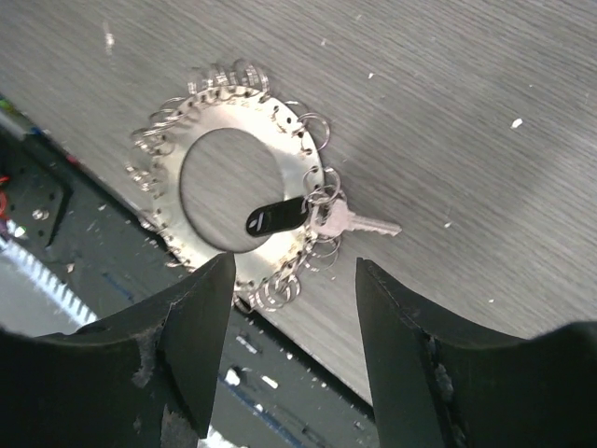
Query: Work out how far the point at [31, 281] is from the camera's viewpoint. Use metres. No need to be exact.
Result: That's 0.35 m.
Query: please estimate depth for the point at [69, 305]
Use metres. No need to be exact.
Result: It's about 0.34 m away.
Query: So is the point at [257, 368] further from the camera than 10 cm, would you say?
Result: yes
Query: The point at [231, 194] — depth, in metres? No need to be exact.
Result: 0.25 m or so.
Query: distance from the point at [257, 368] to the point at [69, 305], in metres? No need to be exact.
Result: They're about 0.20 m apart.
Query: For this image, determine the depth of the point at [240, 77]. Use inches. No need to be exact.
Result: About 9 in from the camera.
